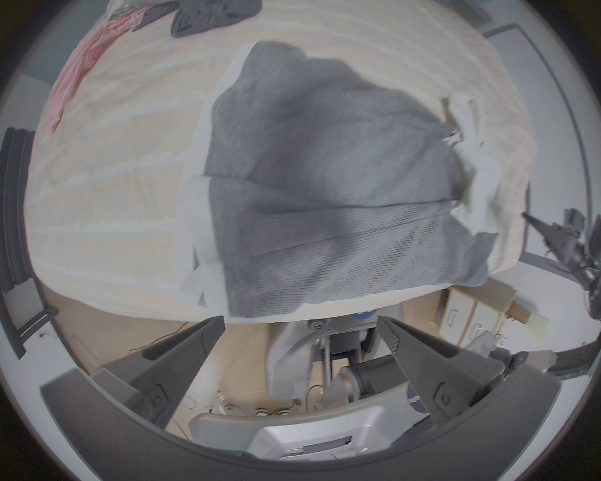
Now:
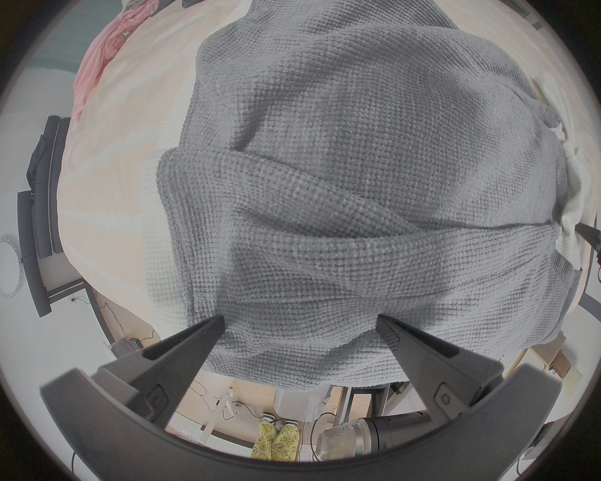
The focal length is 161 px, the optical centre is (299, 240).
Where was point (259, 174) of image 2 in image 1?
[264, 193]
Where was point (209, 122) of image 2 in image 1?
[228, 162]
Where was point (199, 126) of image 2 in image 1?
[220, 163]
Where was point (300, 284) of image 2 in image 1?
[285, 243]
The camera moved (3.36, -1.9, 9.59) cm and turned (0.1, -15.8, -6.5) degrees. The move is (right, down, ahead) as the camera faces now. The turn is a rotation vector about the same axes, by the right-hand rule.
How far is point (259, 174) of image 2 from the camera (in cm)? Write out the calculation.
Match in image 1: (264, 193)
Lens distortion: small
Corrected for the turn = (264, 193) rotated by (-0.1, 15.8, 6.5) degrees = (314, 193)
Parallax in x = 314 - 259 = 55 px
Pixels from centre = 314 - 299 = 15 px
Depth = (focal length * move right - pixels from centre * move ahead) / parallax = (161 * 3.36 - 15 * 9.59) / 55 = (540.96 - 143.85) / 55 = 397.11 / 55 = 7.2 cm
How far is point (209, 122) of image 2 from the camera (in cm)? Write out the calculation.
Match in image 1: (228, 162)
Lens distortion: too large to triangulate
Depth ~ 7.8 cm
